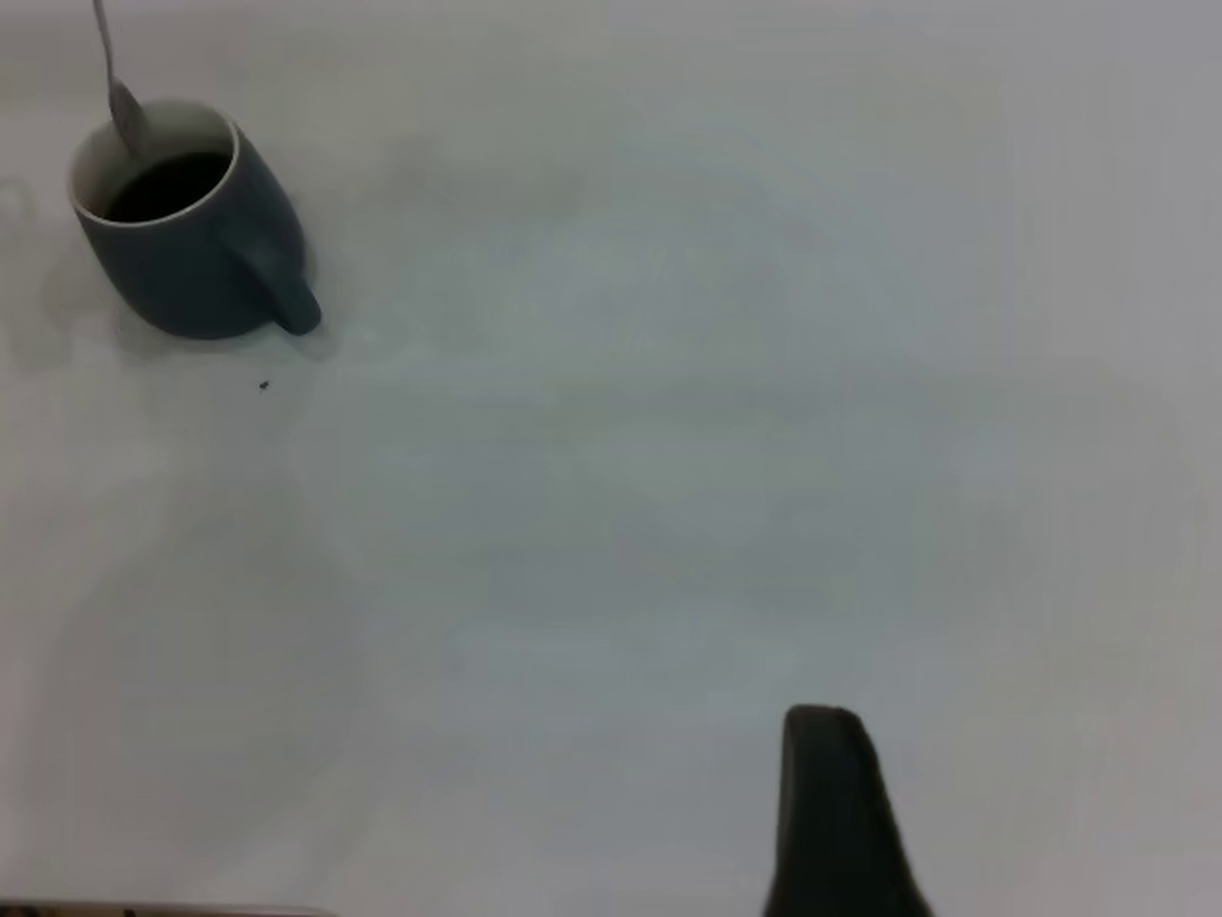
[request] In which direction, left or right, would the cup travel across the frame if it were taken away from the middle?
Options: left | right
[reply] left
[request] If every pixel's y were replaced by height minus y, which side would the handle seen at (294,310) land on, left or right?
Options: right | left
[reply] left
